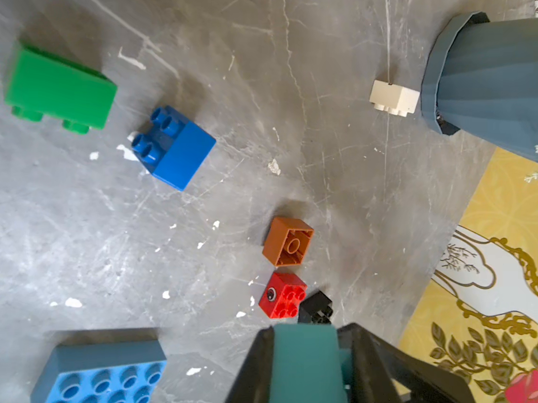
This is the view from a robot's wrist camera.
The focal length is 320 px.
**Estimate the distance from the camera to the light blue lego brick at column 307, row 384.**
It's roughly 3.0 inches from the lens.

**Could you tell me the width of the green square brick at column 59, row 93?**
Maybe 0.8 inches.

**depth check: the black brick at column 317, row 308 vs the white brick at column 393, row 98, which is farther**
The black brick is the more distant one.

